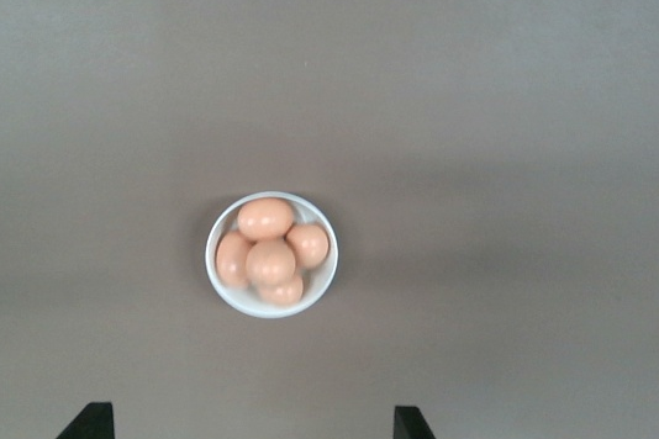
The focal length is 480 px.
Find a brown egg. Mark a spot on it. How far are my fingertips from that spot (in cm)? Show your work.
Where the fingertips would meet: at (257, 416), depth ≈ 16.4 cm
Brown egg: at (265, 218), depth ≈ 41.9 cm
Ahead = object depth − fingertip depth = 41.9 − 16.4 = 25.5 cm
Right of the fingertips ≈ -1.0 cm
Down from the fingertips ≈ -8.0 cm
Distance = √(ahead² + right² + down²) = √(25.5² + (-1.0)² + (-8.0)²) = 26.7 cm
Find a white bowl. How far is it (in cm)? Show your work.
Pixel: (246, 301)
Opposite edges: (205, 254), (337, 254)
Span in the image = 337 − 205 = 132 px
Real span ≈ 12.1 cm
Distance = focal length × real span / span in the image = 480 × 12.1 / 132 = 44.0 cm
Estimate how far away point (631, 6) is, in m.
0.42
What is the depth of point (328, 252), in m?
0.45
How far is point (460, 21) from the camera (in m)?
0.42
